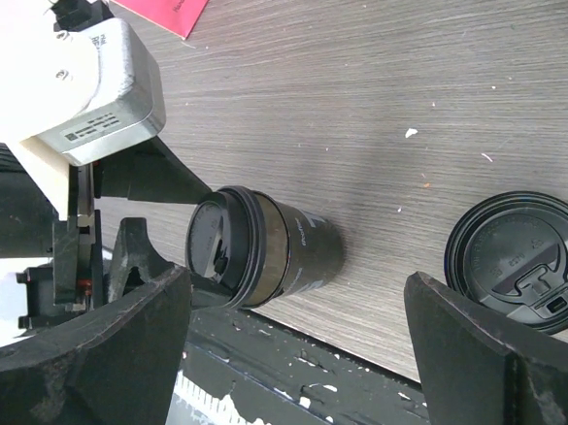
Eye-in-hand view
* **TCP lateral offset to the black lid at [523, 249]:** 14.4 centimeters to the right
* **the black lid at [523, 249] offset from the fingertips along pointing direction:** 8.1 centimeters
